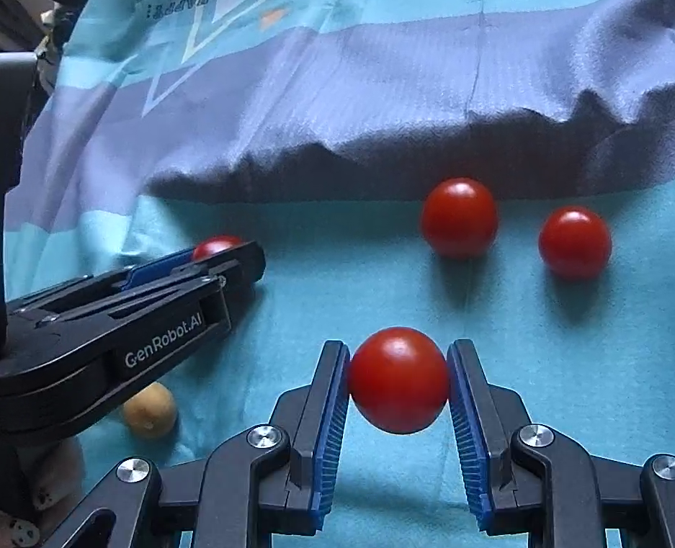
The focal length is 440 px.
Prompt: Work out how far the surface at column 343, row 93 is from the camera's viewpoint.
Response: about 9 inches

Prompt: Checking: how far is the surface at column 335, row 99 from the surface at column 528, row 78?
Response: about 4 inches

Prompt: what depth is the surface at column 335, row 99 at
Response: about 9 inches

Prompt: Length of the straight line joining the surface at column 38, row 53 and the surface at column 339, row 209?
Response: about 29 inches

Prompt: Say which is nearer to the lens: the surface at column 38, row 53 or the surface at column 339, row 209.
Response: the surface at column 339, row 209

